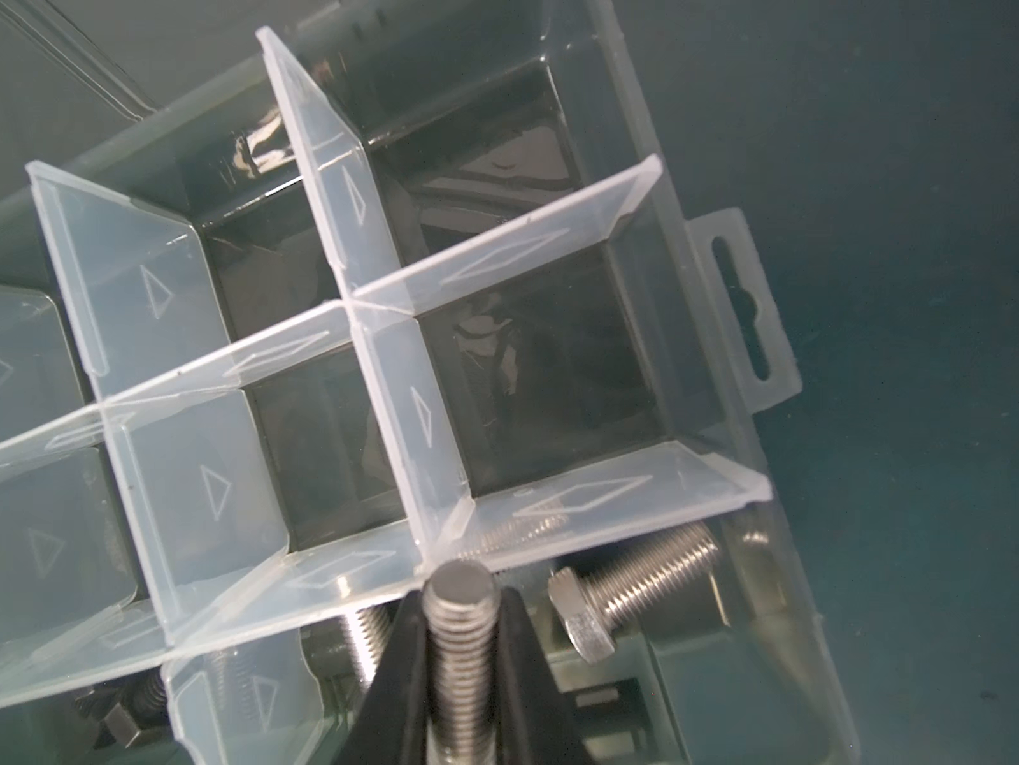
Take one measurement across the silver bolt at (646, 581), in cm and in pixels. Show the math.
Physical span ≈ 5.0 cm
Endpoints: (563, 623), (718, 546)
Span in the image = √((718 - 563)² + (623 - 546)²) = 173 px
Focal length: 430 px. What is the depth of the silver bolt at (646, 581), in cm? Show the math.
Distance = focal length · physical span / span in the image = 430 · 5.0 / 173 = 12.4 cm
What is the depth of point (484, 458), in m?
0.15
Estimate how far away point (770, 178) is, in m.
0.14
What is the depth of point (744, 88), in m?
0.14
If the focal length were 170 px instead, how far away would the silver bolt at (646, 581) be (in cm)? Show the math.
Distance = focal length · physical span / span in the image = 170 · 5.0 / 173 = 4.9 cm
